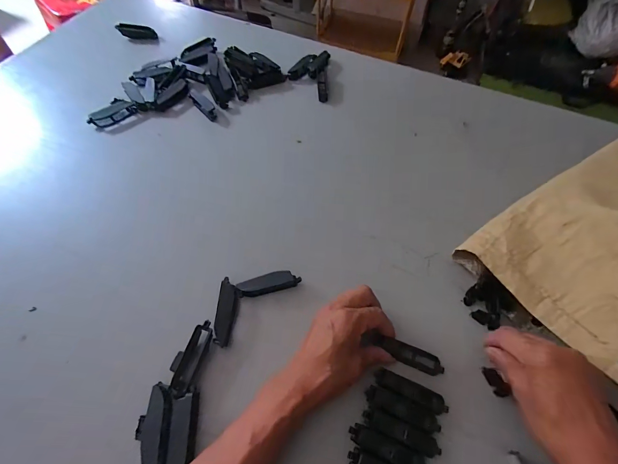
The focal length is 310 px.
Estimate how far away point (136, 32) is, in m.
0.594
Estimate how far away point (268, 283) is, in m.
0.353
